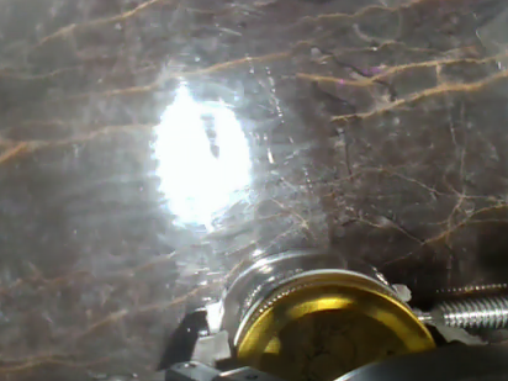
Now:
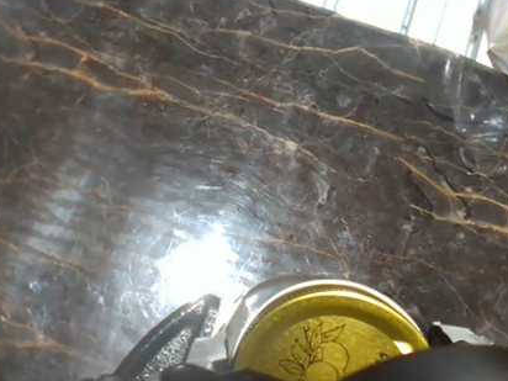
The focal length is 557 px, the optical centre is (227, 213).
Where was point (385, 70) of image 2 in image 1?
out of view
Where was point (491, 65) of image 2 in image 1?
out of view
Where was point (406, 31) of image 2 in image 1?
out of view
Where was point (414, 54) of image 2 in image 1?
out of view
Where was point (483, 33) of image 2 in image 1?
out of view
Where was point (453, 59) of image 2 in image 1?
out of view
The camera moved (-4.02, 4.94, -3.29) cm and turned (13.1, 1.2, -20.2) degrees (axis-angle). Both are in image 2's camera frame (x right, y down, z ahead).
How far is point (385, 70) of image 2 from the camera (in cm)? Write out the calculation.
Match in image 1: out of view, so can't triangulate
Depth ≈ 33.3 cm
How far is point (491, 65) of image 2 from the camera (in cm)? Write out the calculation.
Match in image 1: out of view, so can't triangulate
Depth ≈ 34.1 cm
